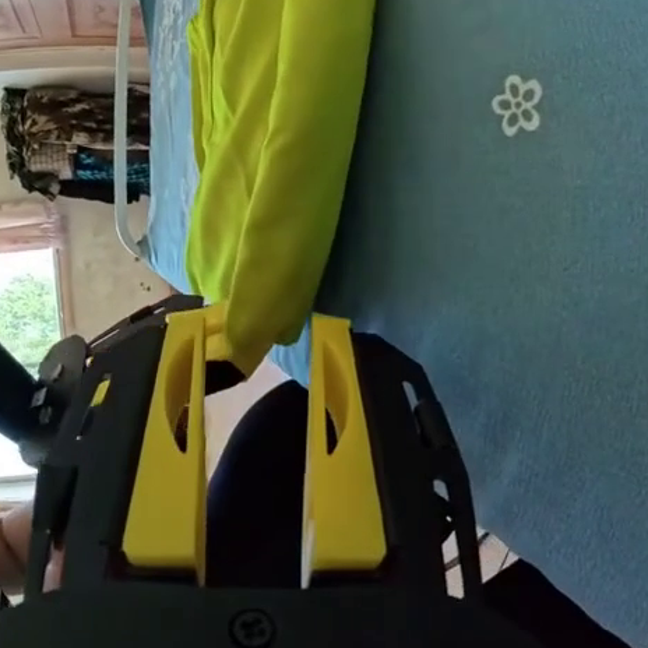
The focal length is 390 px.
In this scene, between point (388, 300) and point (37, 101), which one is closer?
point (388, 300)

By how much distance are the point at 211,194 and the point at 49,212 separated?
2661 millimetres

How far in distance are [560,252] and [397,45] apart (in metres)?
0.12

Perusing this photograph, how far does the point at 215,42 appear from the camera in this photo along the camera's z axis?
0.835ft

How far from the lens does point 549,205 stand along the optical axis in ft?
0.36

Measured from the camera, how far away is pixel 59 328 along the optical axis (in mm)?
2553

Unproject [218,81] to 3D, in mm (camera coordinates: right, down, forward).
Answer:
(-71, -179, 250)

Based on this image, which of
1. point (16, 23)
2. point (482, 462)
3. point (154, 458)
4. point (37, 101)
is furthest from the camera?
point (37, 101)

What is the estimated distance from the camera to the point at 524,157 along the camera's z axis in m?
0.12

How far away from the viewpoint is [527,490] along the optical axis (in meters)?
0.12

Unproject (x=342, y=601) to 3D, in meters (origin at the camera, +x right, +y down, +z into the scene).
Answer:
(0.004, 0.040, 0.049)

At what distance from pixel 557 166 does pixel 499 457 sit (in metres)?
0.10

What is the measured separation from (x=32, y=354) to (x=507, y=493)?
11.208 feet

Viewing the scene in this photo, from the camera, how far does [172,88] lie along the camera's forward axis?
1.947ft

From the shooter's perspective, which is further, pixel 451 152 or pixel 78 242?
pixel 78 242

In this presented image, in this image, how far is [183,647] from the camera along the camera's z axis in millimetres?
39

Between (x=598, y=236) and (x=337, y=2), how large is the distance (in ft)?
0.48

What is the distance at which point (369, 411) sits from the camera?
0.09 metres

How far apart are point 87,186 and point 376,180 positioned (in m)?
2.57

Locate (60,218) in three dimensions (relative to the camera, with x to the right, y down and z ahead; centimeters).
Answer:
(-178.4, -74.7, 223.0)

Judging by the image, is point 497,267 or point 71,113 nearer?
point 497,267

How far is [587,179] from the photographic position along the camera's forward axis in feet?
0.33

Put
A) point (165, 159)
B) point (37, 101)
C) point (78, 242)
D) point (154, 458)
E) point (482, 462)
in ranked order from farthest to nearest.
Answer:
point (78, 242)
point (37, 101)
point (165, 159)
point (482, 462)
point (154, 458)
